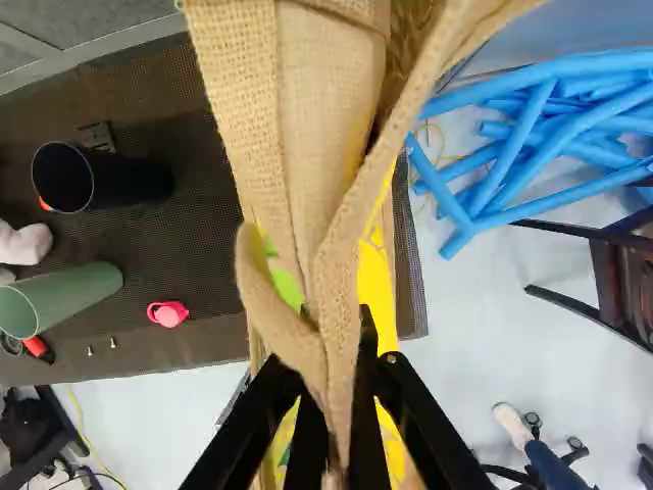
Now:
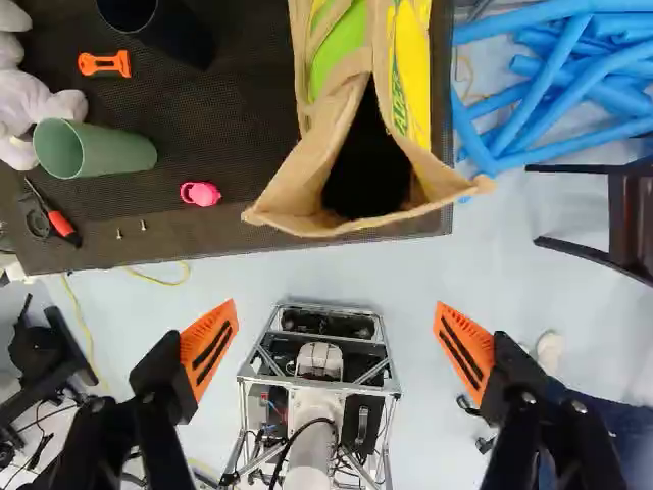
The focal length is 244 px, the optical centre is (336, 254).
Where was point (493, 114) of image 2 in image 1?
[467, 176]
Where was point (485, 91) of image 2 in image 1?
[457, 152]
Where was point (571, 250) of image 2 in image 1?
[563, 303]
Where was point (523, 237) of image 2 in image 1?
[513, 286]
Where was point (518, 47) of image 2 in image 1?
[487, 110]
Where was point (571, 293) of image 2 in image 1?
[571, 338]
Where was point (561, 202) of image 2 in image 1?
[548, 250]
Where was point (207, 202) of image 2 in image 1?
[173, 323]
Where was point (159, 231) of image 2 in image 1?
[128, 347]
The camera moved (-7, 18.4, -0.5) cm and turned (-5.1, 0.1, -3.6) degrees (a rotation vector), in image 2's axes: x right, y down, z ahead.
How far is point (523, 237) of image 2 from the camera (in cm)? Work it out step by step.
Match in image 1: (513, 286)
Lens distortion: small
With the camera's turn undone = (513, 286) rotated by (5.1, -0.1, 3.6) degrees = (509, 275)
Disparity in y = 275 - 237 = 38 px
Pixels from centre = 275 - 254 = 21 px
Depth = (focal length * move down - pixels from centre * move ahead) / disparity = (244 * 18.4 - 21 * (-0.5)) / 38 = (4489.6 - (-10.5)) / 38 = 4500.1 / 38 = 118.4 cm
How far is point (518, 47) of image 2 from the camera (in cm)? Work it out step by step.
Match in image 1: (487, 110)
Lens distortion: too large to triangulate
Depth ~ 90.3 cm
